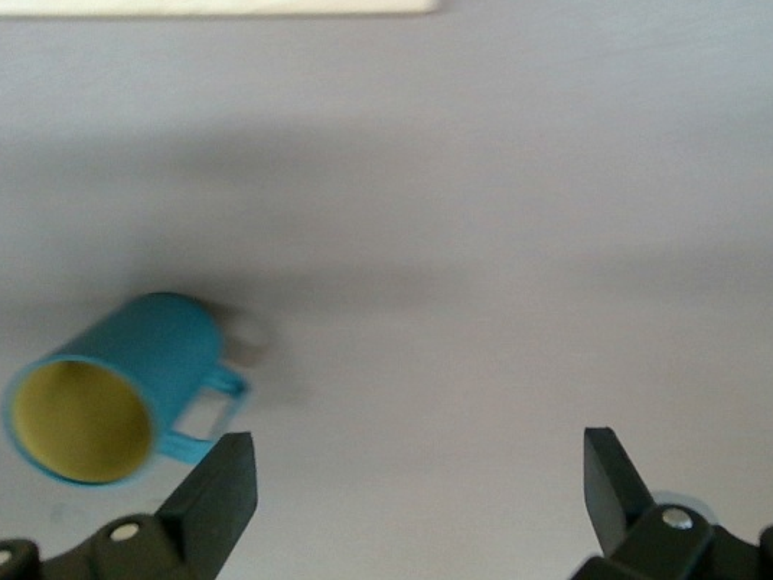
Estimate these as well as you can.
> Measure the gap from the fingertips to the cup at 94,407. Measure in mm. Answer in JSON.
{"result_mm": 275}
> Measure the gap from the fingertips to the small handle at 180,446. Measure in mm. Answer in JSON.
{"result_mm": 233}
